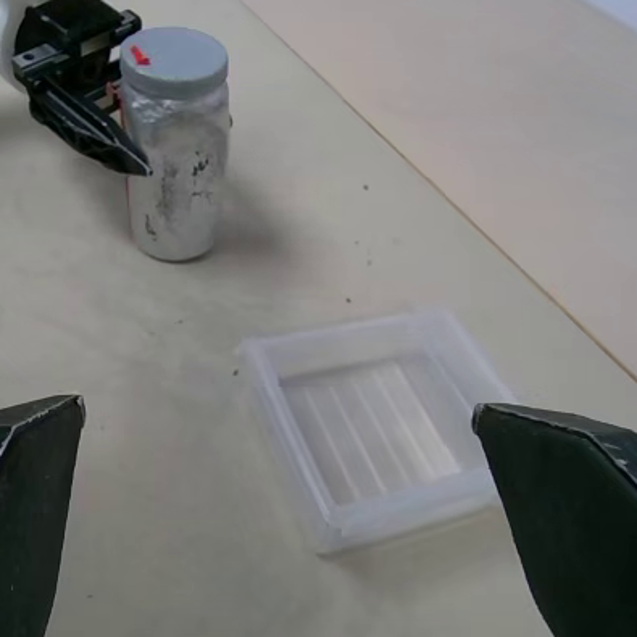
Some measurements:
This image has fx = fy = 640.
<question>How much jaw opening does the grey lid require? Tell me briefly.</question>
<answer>Around 4.7 centimeters across.</answer>
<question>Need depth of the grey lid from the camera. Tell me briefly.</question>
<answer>About 28.4 centimeters from the camera.</answer>
